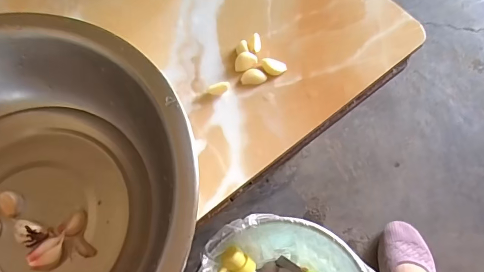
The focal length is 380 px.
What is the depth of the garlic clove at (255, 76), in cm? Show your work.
Edge pixels: (240, 77), (267, 77)
Physical size ≈ 2.6 cm
Size in pixels = 267 - 240 = 27 px
Depth = focal length · physical size / size in pixels = 380 · 2.6 / 27 = 36.6 cm
